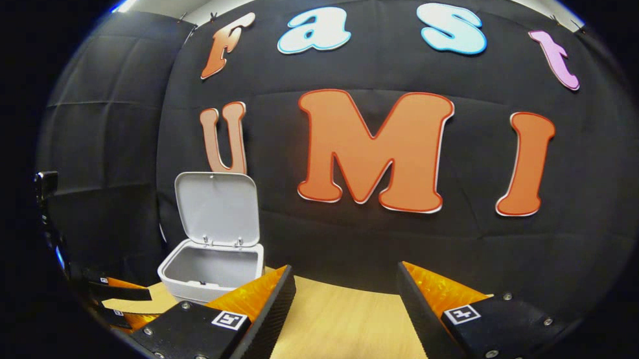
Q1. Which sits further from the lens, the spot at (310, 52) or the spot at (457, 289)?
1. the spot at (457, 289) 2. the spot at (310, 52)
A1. 2

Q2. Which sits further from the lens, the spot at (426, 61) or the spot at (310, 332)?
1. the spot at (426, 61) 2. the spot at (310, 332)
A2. 2

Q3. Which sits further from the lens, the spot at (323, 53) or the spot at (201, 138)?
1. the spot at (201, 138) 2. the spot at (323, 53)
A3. 1

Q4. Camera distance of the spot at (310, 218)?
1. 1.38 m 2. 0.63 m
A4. 2

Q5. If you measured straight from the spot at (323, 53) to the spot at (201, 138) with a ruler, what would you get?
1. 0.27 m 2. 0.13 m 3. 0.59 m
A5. 3

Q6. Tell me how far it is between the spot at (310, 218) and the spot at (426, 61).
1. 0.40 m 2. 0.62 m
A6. 2

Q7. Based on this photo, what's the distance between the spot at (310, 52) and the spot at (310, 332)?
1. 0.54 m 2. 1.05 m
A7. 2

